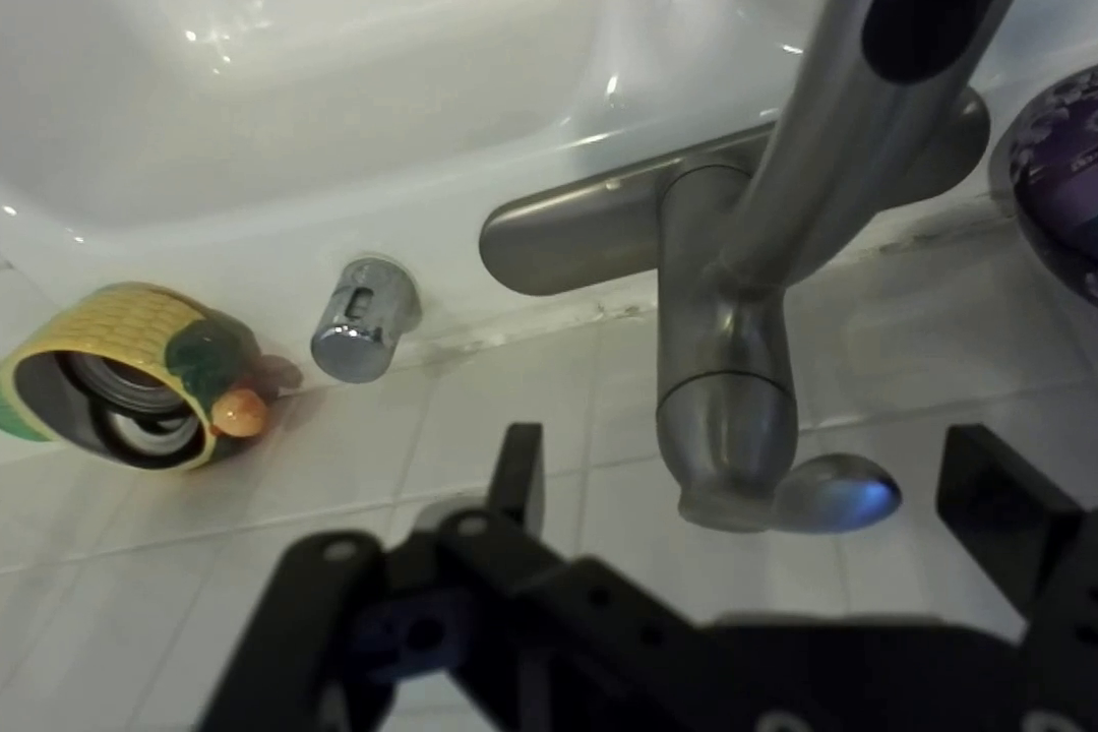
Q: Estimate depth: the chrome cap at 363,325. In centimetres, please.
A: Approximately 38.2 centimetres
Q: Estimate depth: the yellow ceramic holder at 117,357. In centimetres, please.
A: Approximately 40.3 centimetres
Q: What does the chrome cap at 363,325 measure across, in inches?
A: Approximately 1.6 inches
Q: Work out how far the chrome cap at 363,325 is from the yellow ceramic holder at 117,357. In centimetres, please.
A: Approximately 14.2 centimetres
